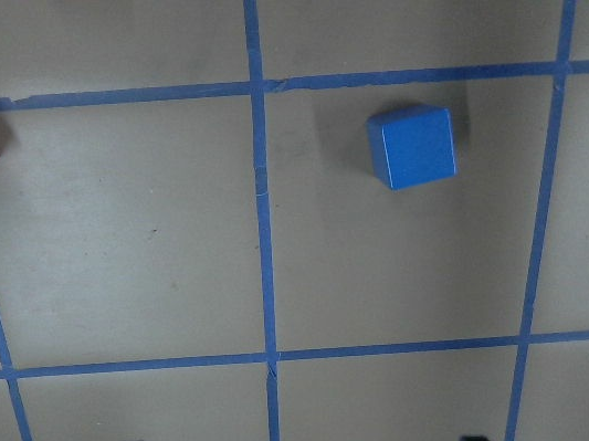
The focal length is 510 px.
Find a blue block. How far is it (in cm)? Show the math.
Location: (409, 138)
Endpoints: (406, 108), (418, 183)
Size in pixels = sqrt((418 - 406)^2 + (183 - 108)^2) = 76 px
Real size ≈ 5.8 cm
Distance = focal length * real size / size in pixels = 510 * 5.8 / 76 = 38.9 cm
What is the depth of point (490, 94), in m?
0.403
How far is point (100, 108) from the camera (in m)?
0.399
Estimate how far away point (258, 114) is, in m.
0.404
